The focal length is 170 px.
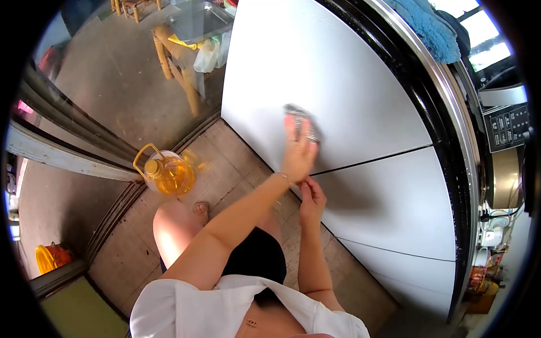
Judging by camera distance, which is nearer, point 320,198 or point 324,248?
point 320,198

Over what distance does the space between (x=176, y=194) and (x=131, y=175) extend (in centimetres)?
23.9

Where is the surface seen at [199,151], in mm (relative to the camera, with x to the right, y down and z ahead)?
(-347, -102, 782)

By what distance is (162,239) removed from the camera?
0.312m

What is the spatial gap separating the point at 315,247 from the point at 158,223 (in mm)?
358

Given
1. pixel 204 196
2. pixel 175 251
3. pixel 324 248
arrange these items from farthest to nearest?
pixel 324 248 > pixel 204 196 > pixel 175 251

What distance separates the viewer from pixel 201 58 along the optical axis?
45.6 centimetres

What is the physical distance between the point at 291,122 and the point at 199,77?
45.9 cm

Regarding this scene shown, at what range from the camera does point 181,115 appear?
0.779 m

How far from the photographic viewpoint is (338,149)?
13.65 inches

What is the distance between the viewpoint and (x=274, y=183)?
35.5cm

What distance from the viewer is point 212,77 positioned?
1.997 feet

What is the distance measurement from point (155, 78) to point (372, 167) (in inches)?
45.17

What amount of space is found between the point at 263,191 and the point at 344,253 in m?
0.904

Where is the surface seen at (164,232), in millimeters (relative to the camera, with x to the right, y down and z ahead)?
(-229, 127, 303)

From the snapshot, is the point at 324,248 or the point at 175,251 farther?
the point at 324,248

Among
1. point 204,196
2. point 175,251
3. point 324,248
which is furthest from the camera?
point 324,248

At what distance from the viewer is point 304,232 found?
14.63 inches

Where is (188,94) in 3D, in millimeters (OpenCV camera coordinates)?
(-374, -351, 661)

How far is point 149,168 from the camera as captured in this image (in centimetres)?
39.4

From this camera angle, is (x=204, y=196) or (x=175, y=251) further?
(x=204, y=196)

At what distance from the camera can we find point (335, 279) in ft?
3.001

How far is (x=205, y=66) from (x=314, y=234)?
0.593m
